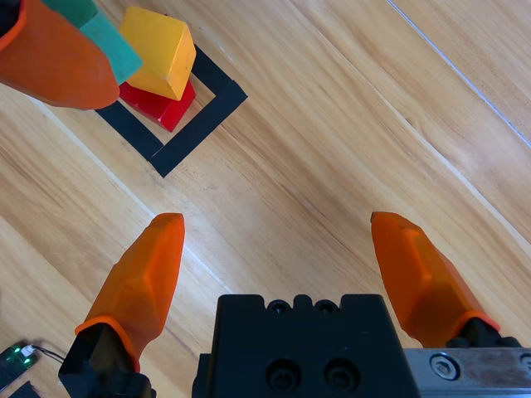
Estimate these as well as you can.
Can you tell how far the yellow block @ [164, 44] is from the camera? 20.1 centimetres
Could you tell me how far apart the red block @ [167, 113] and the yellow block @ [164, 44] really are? 5.4 centimetres
